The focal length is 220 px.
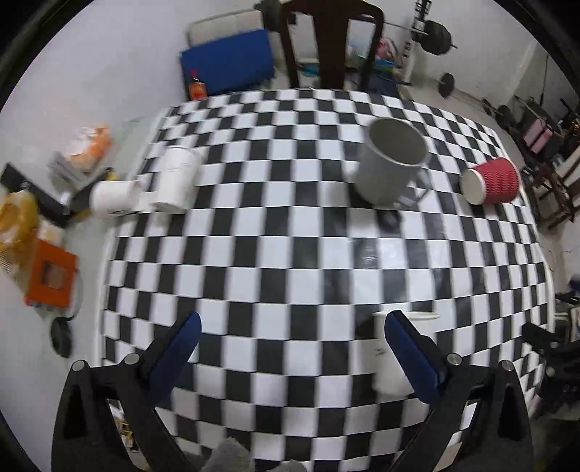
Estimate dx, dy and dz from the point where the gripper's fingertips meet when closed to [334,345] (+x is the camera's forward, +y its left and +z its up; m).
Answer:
(0.116, -0.051, -0.085)

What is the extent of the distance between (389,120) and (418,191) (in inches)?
5.39

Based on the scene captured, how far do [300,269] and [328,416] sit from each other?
19.7cm

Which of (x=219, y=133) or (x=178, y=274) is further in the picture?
(x=219, y=133)

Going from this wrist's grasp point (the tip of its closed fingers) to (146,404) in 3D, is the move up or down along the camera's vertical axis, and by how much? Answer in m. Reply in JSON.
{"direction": "down", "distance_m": 0.018}

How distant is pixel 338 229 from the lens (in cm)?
29.5

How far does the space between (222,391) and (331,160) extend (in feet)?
1.221

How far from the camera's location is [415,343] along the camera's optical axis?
0.079 meters

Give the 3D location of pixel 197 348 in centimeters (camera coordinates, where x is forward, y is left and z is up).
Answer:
(25.1, 12.4, -13.4)

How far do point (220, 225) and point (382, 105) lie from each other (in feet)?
1.352

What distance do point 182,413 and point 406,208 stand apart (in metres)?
0.443

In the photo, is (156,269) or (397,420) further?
(156,269)

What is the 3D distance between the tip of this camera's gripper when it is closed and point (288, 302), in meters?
0.141

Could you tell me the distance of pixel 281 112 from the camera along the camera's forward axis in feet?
1.255

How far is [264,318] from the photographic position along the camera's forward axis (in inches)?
10.30

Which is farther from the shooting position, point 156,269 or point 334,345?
point 156,269

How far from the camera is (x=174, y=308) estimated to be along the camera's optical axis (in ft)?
0.884

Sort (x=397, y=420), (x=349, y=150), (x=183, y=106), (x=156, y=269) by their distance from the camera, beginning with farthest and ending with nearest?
1. (x=183, y=106)
2. (x=349, y=150)
3. (x=156, y=269)
4. (x=397, y=420)

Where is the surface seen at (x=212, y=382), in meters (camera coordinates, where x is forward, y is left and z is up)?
(0.235, 0.103, -0.176)

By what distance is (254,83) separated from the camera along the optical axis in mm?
890

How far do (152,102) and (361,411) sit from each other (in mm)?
1160

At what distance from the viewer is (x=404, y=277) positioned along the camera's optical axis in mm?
268

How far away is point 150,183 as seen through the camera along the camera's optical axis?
34.5 centimetres

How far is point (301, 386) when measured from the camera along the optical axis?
231 mm

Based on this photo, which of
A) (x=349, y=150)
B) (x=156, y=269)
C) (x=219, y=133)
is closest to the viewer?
(x=156, y=269)

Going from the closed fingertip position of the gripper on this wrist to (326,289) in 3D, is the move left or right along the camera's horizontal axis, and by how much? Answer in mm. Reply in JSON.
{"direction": "right", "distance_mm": 43}

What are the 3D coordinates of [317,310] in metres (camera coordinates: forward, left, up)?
(0.262, -0.031, -0.078)
